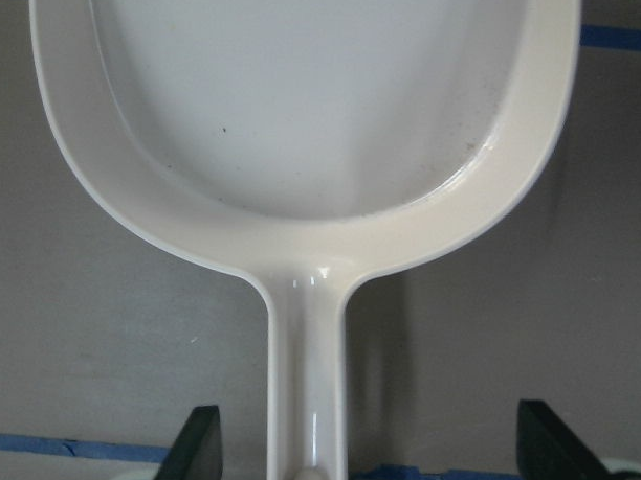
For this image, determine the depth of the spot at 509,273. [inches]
9.6 inches

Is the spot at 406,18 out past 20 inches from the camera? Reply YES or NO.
NO

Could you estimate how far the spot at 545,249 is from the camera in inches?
9.5 inches

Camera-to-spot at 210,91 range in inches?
9.0 inches

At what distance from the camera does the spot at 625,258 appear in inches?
9.5 inches

